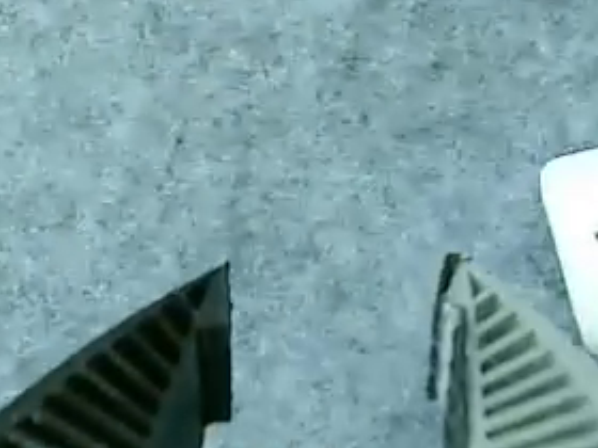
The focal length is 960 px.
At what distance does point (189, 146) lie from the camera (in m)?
0.171

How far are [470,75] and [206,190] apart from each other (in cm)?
5.1

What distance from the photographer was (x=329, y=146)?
6.55 inches

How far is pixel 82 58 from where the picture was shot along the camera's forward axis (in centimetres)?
17.0

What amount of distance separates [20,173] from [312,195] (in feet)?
0.181

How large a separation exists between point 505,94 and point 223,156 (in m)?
0.050

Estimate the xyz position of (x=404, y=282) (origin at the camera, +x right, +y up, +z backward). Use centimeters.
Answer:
(1.9, -1.0, -17.2)

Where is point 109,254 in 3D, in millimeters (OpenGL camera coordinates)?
(-35, -6, -180)

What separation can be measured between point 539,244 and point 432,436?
1.63 inches

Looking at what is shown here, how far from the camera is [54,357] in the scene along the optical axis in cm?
18.9

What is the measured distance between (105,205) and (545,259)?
0.079 meters

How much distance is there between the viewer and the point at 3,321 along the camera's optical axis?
188 millimetres

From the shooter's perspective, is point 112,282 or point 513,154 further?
point 112,282

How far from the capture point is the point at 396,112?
0.163 metres

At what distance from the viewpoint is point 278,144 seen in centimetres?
16.8

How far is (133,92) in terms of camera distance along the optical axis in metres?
0.170

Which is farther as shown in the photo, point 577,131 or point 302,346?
point 302,346

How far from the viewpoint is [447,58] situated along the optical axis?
15.9cm

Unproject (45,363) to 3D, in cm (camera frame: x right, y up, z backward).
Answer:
(-4.9, -2.7, -18.9)
